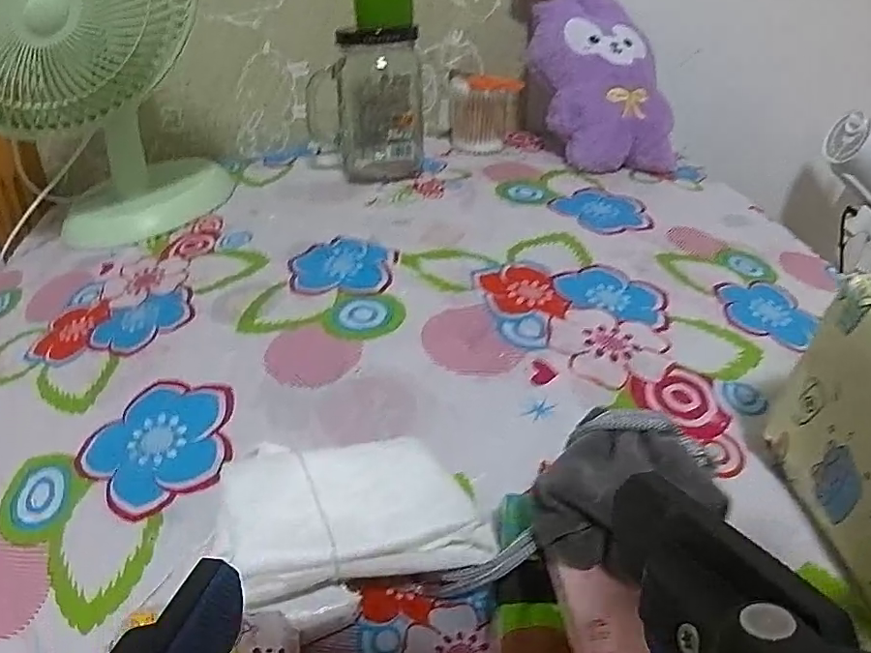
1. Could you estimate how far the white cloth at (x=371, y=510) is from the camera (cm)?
19
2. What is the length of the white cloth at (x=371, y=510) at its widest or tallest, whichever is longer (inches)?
3
